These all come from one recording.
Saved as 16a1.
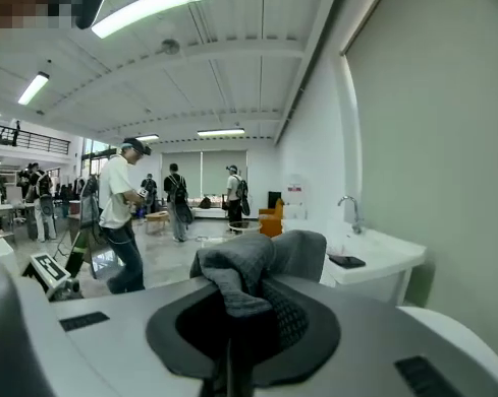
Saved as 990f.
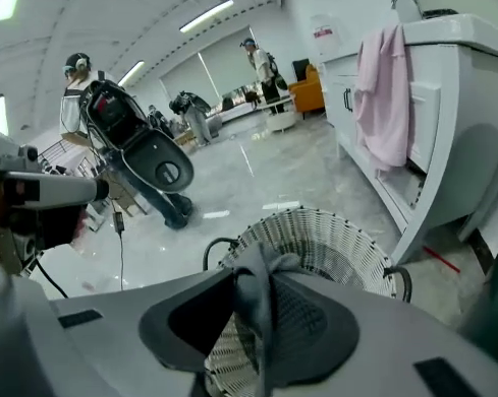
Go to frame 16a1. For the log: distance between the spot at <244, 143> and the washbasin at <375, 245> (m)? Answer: roughly 4.43 metres
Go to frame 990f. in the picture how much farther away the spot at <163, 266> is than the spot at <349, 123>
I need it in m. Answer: roughly 0.28 metres
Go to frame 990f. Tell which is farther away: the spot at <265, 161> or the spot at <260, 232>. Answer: the spot at <265, 161>
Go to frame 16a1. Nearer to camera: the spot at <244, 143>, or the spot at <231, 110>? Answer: the spot at <231, 110>
